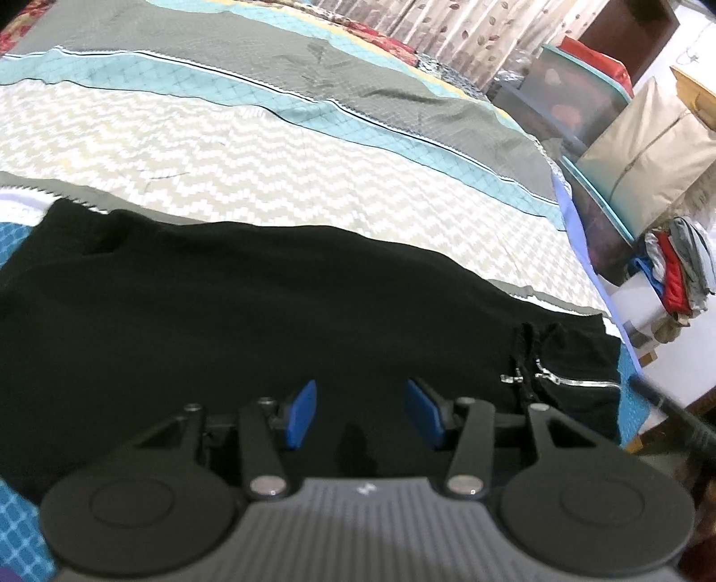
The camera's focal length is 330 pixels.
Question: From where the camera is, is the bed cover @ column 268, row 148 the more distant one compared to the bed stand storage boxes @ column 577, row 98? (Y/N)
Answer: N

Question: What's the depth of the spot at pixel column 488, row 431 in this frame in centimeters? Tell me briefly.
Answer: Measured from the camera, the spot at pixel column 488, row 431 is 7.9 cm away.

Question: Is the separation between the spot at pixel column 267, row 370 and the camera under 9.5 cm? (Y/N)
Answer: N

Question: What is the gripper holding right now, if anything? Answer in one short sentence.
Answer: The gripper has nothing between its fingers.

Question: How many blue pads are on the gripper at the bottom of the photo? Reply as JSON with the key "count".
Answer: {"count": 2}

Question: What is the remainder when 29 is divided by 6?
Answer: The remainder is 5

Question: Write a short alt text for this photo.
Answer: A black garment with a zipper lies on a bed with a patterned cover, seen from above an open gripper.

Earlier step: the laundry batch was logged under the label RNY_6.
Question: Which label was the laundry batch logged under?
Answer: RNY_6

